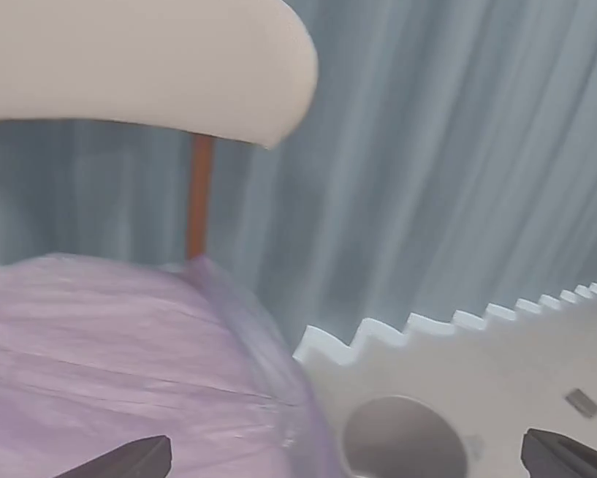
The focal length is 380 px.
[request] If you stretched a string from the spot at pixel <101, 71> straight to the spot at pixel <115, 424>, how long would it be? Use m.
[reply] approx 0.34 m
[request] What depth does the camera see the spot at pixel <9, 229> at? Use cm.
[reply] 53 cm, roughly.
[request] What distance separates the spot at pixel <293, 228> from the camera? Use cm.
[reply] The spot at pixel <293, 228> sits about 80 cm away.
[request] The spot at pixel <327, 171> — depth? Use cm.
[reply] Somewhere near 73 cm.
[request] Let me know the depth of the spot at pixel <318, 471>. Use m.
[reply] About 0.24 m.
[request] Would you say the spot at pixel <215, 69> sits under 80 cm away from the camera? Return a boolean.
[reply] True
